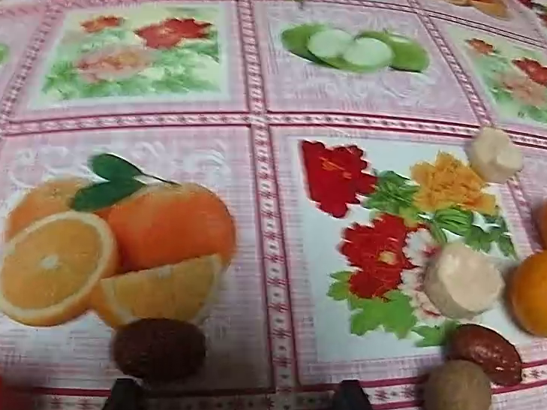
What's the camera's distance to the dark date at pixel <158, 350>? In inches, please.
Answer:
about 5.1 inches
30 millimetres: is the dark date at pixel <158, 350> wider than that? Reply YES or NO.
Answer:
NO
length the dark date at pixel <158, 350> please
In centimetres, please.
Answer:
about 2.8 centimetres
